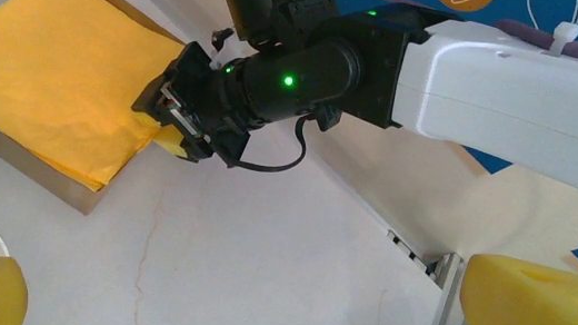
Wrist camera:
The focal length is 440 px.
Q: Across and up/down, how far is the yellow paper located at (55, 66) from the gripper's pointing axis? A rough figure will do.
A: The sideways and vertical offset from the gripper's axis to the yellow paper located at (55, 66) is 7 inches left and 3 inches down.
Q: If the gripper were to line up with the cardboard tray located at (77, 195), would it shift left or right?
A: Compared with the jaws, the cardboard tray located at (77, 195) is off to the left.
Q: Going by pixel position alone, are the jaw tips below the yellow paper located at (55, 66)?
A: Yes.
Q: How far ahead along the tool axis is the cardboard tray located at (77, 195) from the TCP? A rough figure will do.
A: The remaining forward travel before the fingers are even with the cardboard tray located at (77, 195) is 10 inches.
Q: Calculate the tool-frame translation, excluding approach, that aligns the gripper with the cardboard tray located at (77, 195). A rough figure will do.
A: To line the gripper up with the cardboard tray located at (77, 195) in its own frame, it should move 6 inches left and 6 inches down.
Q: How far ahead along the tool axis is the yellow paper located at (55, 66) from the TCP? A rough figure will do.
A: The forward distance from the fingertips along the tool axis to the yellow paper located at (55, 66) is 14 inches.
